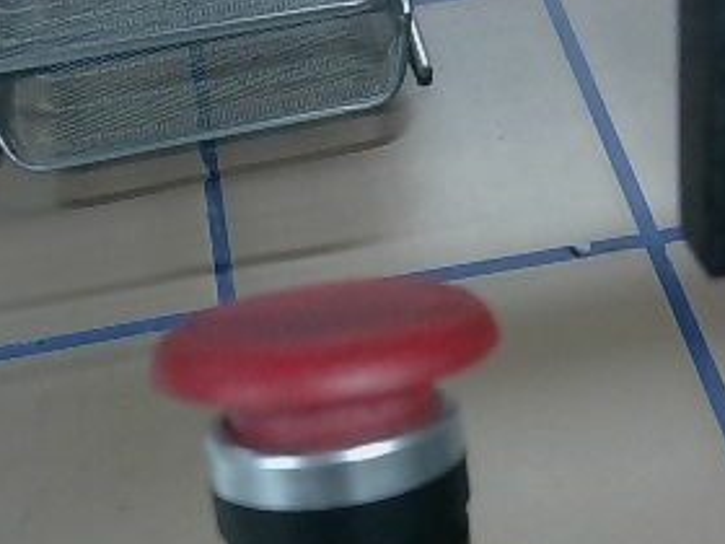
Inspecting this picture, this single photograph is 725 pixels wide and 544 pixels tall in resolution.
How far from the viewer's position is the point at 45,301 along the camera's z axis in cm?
68.2

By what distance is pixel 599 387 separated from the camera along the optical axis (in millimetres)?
620

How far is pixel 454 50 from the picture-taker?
79.5 cm

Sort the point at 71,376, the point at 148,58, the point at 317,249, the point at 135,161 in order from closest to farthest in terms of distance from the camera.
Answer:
the point at 71,376
the point at 317,249
the point at 135,161
the point at 148,58

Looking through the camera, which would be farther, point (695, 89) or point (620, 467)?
point (620, 467)

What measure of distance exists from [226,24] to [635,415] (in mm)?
353

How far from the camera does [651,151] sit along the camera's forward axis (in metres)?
0.724

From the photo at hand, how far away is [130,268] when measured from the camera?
694 millimetres

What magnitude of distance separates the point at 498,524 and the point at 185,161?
1.024 ft

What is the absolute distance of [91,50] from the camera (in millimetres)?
763

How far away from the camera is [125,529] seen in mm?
582

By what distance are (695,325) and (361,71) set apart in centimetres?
27.2

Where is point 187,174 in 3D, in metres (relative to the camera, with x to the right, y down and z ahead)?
(-0.108, -0.060, 0.741)

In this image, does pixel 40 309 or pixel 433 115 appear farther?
pixel 433 115

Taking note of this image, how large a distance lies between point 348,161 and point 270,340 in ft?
2.033

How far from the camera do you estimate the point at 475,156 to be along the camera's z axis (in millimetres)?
733

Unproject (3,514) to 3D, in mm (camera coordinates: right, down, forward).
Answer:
(-182, 123, 593)

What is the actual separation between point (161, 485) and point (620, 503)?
0.740 ft

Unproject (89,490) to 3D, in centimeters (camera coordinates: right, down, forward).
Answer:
(-13.9, 11.1, 59.9)

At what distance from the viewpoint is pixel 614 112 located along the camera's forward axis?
74.7 centimetres

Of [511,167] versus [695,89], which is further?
[511,167]

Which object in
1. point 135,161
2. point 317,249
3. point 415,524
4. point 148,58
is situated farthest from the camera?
point 148,58

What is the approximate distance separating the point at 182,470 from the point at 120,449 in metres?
0.037
